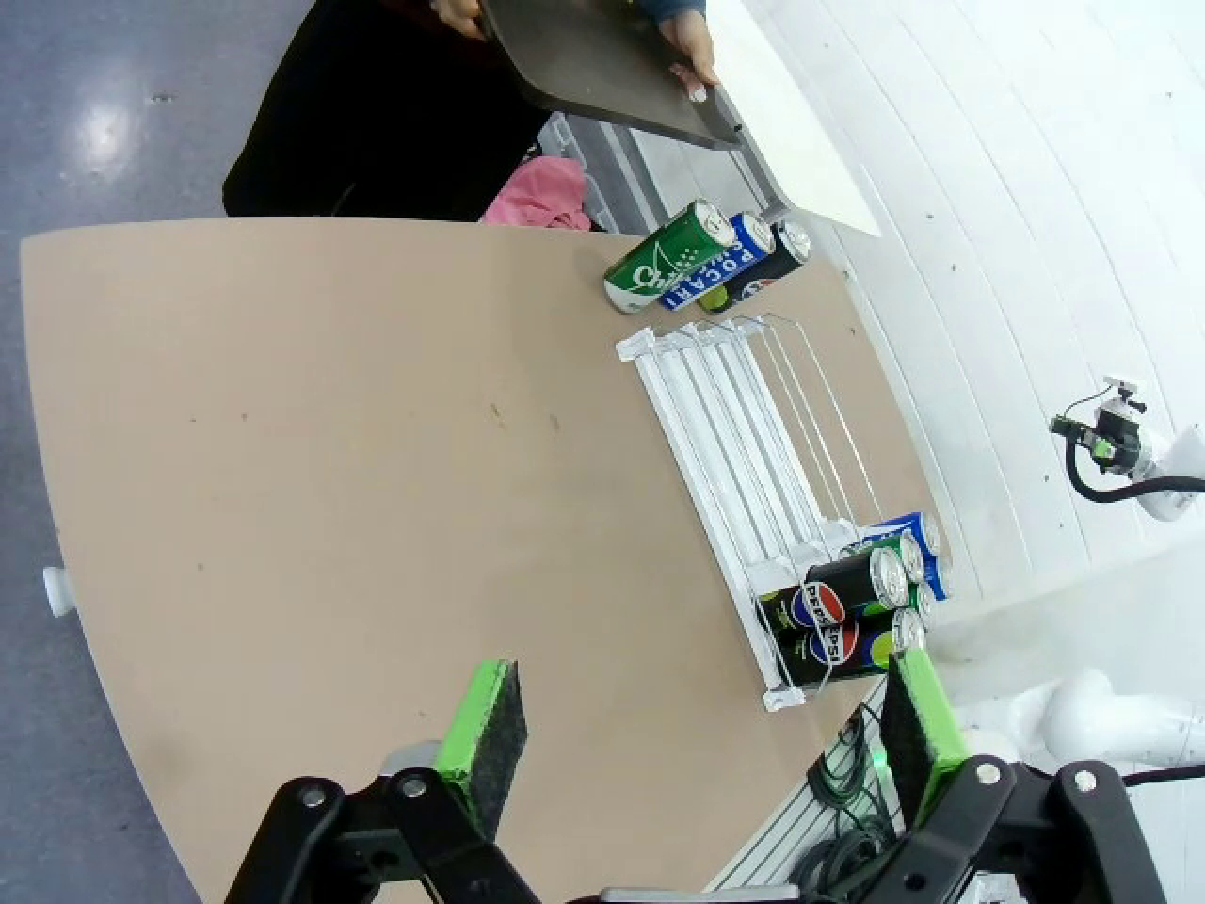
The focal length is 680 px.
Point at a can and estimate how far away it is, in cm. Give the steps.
Position in the image: (701, 234)
Endpoints: (652, 236), (680, 276)
Apparent size = √((680 − 652)² + (276 − 236)²) = 49 px
Real size ≈ 4.4 cm
Distance from the camera = focal length × real size / apparent size = 680 × 4.4 / 49 = 61.1 cm
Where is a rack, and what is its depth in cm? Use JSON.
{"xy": [742, 396], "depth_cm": 74.3}
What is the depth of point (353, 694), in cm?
36.3
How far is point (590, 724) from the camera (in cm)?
47.1
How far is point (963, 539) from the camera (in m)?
1.940
